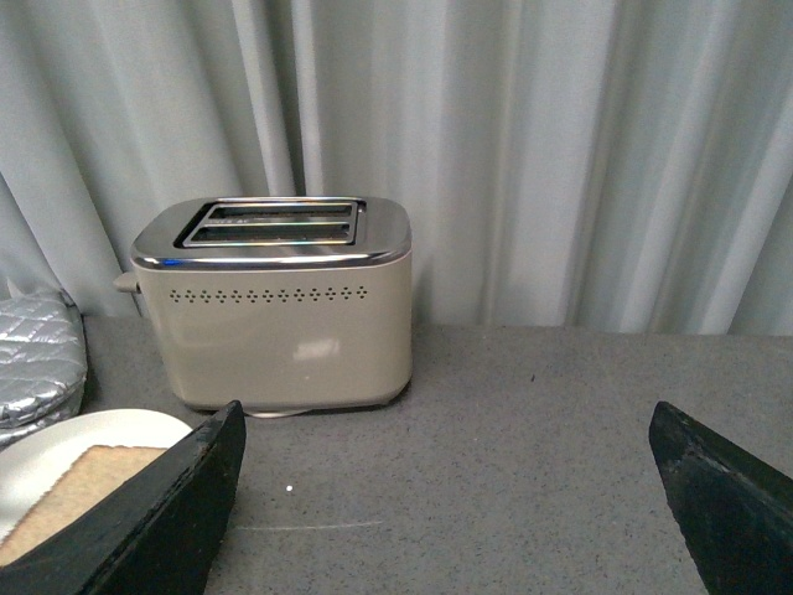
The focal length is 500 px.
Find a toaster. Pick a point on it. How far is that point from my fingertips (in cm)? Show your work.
Where the fingertips would meet: at (436, 414), depth ≈ 10.0 cm
Toaster: at (279, 311), depth ≈ 42.7 cm
Forward = object depth − fingertip depth = 42.7 − 10.0 = 32.7 cm
Right of the fingertips ≈ -11.0 cm
Down from the fingertips ≈ -1.5 cm
Straight-line distance = √(forward² + right² + down²) = √(32.7² + (-11.0)² + (-1.5)²) = 34.5 cm
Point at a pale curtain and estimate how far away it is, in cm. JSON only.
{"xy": [521, 163], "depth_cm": 58.4}
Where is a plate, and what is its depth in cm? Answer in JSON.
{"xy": [62, 439], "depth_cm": 44.0}
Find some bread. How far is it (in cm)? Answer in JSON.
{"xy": [81, 490], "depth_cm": 32.8}
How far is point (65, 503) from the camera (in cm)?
32.0
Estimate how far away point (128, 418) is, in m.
0.451
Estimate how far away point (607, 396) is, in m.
0.525
